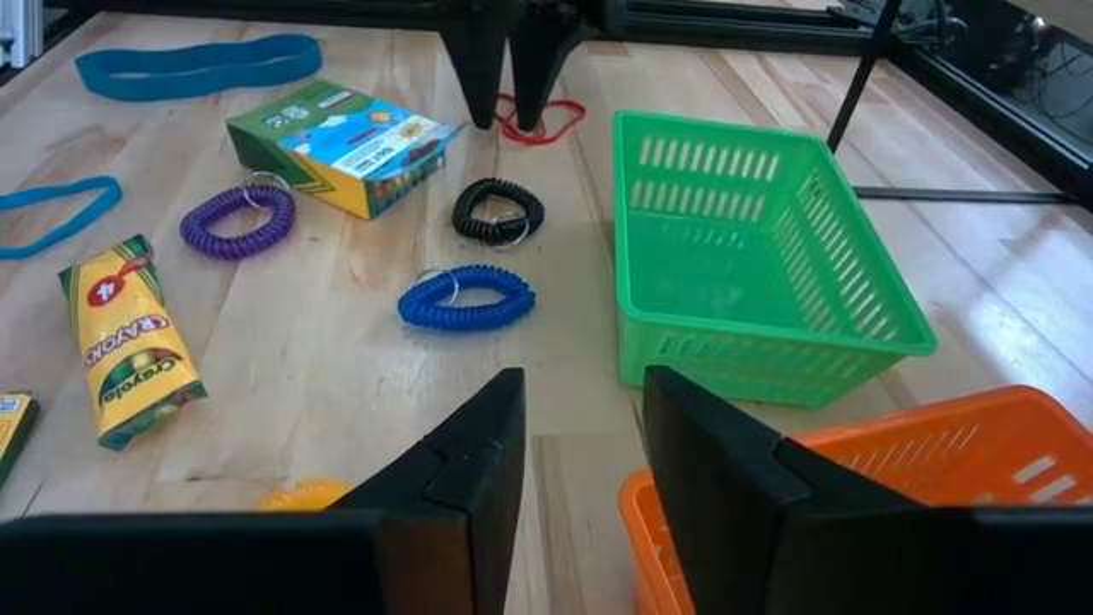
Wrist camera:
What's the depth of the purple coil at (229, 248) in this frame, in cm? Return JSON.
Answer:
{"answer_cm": 26.4}
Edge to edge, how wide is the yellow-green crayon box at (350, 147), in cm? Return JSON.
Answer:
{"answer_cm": 10.5}
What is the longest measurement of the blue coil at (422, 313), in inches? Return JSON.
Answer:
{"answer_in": 2.3}
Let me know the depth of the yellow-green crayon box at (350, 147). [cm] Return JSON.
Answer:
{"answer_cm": 29.7}
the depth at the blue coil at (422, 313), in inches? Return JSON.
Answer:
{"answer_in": 9.5}
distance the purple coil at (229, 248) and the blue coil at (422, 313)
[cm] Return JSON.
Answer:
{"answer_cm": 10.4}
